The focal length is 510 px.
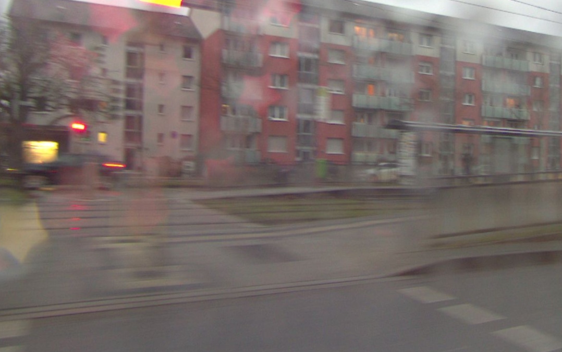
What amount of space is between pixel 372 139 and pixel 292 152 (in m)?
9.11

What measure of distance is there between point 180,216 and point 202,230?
5.68ft

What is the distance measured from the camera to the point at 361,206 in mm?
12849

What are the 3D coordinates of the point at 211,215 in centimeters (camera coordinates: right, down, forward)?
(-141, 77, 1075)

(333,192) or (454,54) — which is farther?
(454,54)

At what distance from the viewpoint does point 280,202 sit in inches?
540

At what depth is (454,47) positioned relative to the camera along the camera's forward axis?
2038 inches

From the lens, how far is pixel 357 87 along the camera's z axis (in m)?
48.4

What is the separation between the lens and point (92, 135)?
43.8 metres

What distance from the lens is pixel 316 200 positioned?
47.8 feet

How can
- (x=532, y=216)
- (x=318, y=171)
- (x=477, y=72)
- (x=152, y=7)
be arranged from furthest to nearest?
1. (x=477, y=72)
2. (x=318, y=171)
3. (x=532, y=216)
4. (x=152, y=7)

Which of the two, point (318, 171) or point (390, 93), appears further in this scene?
point (390, 93)

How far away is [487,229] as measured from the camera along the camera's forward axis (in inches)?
317

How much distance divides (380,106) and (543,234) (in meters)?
41.3

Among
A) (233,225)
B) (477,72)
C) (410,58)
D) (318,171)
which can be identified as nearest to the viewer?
(233,225)

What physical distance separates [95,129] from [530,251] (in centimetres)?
4146

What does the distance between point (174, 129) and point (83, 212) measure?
2775cm

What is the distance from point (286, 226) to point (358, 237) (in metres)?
1.68

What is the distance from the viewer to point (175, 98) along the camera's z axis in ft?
152

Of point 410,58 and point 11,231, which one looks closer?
point 11,231

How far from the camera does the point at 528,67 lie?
5604cm

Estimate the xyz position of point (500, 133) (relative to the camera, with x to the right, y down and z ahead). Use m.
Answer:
(10.65, -1.95, 24.14)

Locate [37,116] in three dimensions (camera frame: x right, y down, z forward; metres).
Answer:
(-19.29, -4.61, 42.16)
